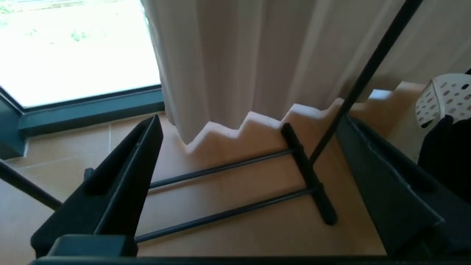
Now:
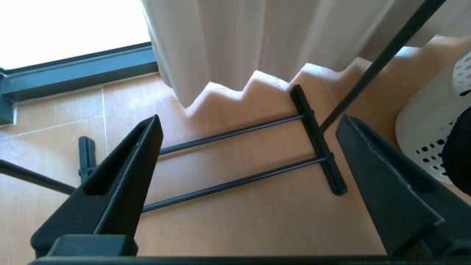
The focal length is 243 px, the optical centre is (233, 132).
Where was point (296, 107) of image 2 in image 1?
[287, 143]
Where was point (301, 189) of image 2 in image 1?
[294, 219]
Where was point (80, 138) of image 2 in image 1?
[86, 170]
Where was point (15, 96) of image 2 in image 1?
[29, 131]
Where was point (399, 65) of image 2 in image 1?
[375, 106]
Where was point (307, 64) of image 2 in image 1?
[295, 104]
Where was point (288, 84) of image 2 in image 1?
[279, 122]
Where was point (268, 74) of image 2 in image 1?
[261, 114]
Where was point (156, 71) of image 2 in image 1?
[162, 110]
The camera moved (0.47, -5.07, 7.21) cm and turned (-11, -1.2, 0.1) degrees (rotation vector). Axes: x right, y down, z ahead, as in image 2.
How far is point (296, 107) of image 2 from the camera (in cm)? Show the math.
In image 1: (287, 143)
Lens distortion: small
With the camera's turn undone = (287, 143) rotated by (11, 1.2, -0.1) degrees = (293, 96)
Disparity in y = 96 − 107 = -11 px
Pixels from centre = 96 − 132 = -36 px
Depth = (focal length × move down − pixels from centre × move ahead) ÷ disparity = (243 × (-5.07) − (-36) × 7.21) ÷ (-11) = (-1232.01 − (-259.56)) ÷ (-11) = -972.45 ÷ (-11) = 88.4 cm
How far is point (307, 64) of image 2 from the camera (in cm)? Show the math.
In image 1: (295, 104)
Lens distortion: small
With the camera's turn undone = (295, 104) rotated by (11, 1.2, -0.1) degrees = (303, 55)
Disparity in y = 55 − 64 = -9 px, too small to triangulate
Depth ≈ 97.7 cm
